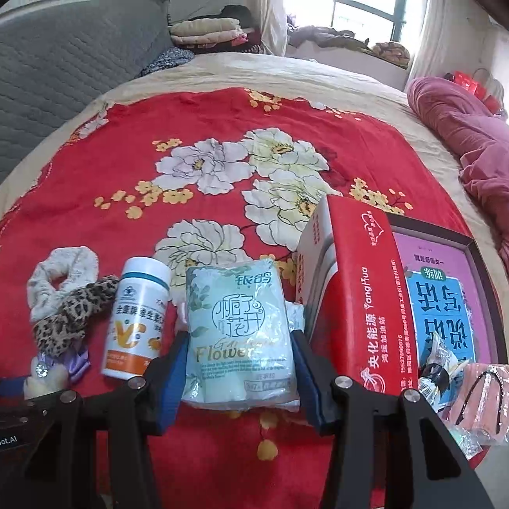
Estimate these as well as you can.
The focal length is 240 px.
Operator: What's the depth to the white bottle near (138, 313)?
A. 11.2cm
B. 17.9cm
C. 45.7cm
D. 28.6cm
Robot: B. 17.9cm
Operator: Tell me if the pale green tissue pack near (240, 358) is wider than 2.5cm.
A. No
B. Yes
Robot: B. Yes
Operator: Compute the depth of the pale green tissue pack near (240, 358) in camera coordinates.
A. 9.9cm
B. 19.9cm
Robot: A. 9.9cm
